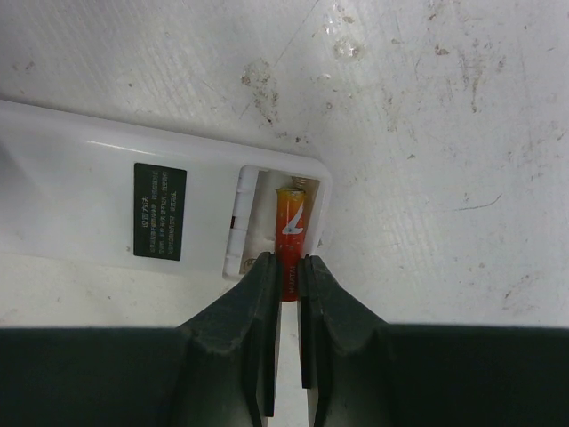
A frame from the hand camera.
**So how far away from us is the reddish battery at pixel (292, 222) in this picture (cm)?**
That's 13.9 centimeters.

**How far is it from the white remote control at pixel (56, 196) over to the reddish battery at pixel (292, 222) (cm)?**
About 8.2 centimeters, straight-line.

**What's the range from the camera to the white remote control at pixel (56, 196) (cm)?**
That's 13.4 centimeters.

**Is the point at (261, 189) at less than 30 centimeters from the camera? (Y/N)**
Y.

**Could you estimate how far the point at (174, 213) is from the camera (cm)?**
Roughly 13.7 centimeters from the viewpoint.

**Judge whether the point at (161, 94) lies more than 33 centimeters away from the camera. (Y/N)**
N.

